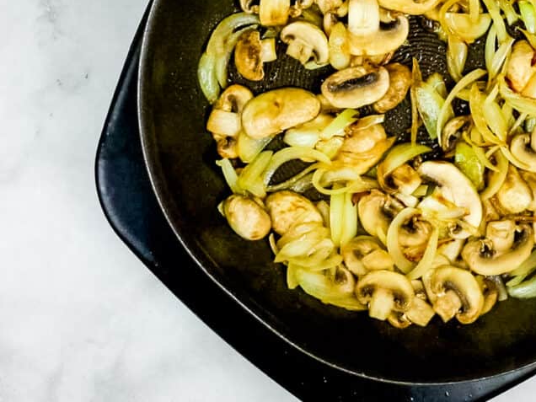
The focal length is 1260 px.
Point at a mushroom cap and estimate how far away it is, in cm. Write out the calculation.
Position in the image: (279, 111)
Opposite edges: (242, 122), (317, 99)
Size in the image = √((317 − 242)² + (122 − 99)²) = 78 px
True size ≈ 3.7 cm
Distance = focal length × true size / size in the image = 1260 × 3.7 / 78 = 59.8 cm
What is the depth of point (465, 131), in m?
0.618
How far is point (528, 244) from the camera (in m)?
0.619
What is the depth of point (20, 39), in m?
0.640
